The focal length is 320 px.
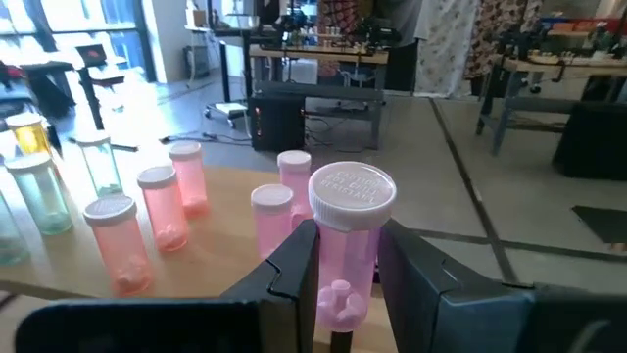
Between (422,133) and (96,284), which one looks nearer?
(96,284)

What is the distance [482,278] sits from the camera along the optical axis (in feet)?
0.218

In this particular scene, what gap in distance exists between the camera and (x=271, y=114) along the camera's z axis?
9.151 ft

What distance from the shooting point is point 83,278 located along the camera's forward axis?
0.215m

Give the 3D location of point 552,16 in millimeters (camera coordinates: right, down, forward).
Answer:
(2181, -1515, 2957)

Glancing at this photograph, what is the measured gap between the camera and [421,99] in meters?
4.850

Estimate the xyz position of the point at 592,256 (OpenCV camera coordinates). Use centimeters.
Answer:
(159.7, 46.4, 184.6)

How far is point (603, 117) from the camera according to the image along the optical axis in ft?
8.914

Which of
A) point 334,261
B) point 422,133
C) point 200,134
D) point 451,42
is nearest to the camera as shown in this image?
point 334,261

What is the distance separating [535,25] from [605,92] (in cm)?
95.0

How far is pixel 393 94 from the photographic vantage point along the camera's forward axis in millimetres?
5001

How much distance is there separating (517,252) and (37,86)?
4133mm

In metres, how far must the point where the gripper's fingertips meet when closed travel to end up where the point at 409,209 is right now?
2.163

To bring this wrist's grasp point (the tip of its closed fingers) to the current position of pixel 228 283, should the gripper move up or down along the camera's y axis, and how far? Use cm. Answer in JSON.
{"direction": "down", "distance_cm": 5.5}

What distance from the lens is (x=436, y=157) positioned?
3.033 metres

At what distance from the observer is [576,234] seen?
201.4cm

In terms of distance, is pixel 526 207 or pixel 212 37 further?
pixel 212 37

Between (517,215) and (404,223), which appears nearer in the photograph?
(404,223)

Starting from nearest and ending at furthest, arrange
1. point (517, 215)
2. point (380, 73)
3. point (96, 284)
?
point (96, 284) < point (517, 215) < point (380, 73)

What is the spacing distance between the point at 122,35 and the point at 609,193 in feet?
19.129

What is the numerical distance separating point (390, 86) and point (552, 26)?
2046mm

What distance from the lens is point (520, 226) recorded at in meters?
2.061

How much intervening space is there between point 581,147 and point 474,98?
2.376 m

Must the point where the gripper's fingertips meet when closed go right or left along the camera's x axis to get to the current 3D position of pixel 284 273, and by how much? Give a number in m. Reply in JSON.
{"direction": "left", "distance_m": 0.018}

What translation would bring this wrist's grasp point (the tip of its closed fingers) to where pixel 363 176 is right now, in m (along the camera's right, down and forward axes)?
(0.003, -0.019, -0.008)

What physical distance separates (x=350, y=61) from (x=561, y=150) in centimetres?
215.5

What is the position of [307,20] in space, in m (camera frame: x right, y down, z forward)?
(-0.139, -1.678, 3.380)
